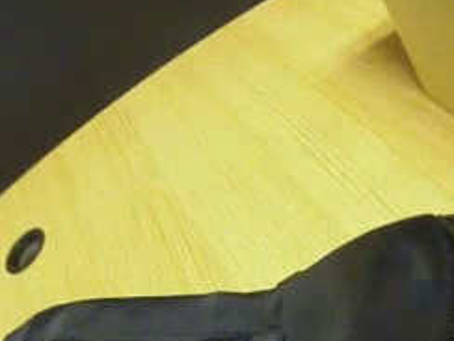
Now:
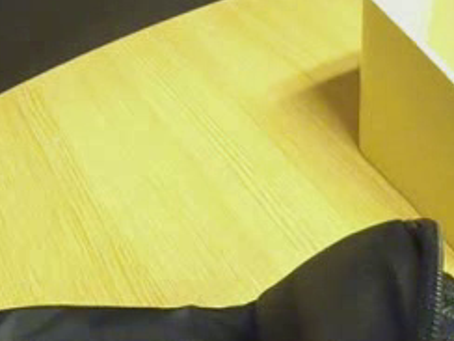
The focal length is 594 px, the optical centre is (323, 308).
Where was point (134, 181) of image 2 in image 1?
[206, 168]
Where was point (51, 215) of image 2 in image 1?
[134, 214]
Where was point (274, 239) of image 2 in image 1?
[336, 197]
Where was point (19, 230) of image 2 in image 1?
[105, 234]
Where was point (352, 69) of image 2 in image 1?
[411, 18]
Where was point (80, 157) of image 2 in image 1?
[159, 157]
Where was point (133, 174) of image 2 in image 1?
[205, 162]
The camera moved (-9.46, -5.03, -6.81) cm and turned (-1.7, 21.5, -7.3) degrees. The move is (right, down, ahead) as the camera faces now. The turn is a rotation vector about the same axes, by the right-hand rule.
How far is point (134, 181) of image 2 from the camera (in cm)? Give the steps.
Match in image 1: (206, 168)
Lens distortion: too large to triangulate
Depth by eye ≈ 50.7 cm
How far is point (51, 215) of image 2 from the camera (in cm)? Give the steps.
Match in image 1: (134, 214)
Lens distortion: too large to triangulate
Depth by eye ≈ 49.4 cm
